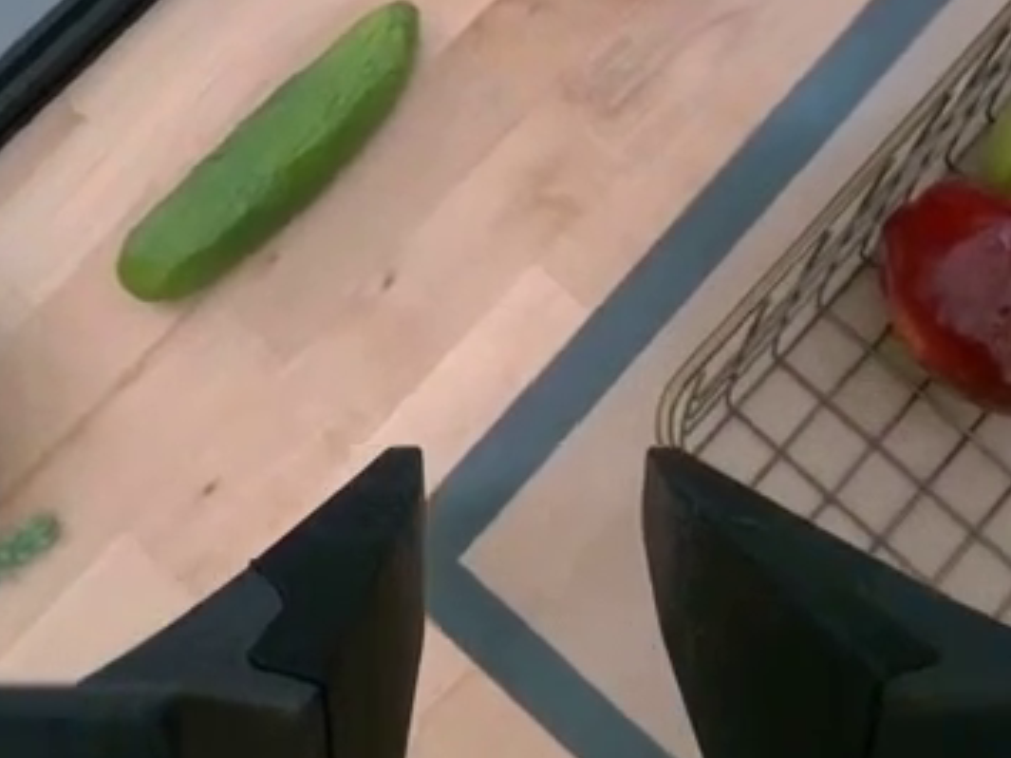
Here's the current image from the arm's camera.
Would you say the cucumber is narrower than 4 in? Yes
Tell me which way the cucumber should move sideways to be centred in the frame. Right
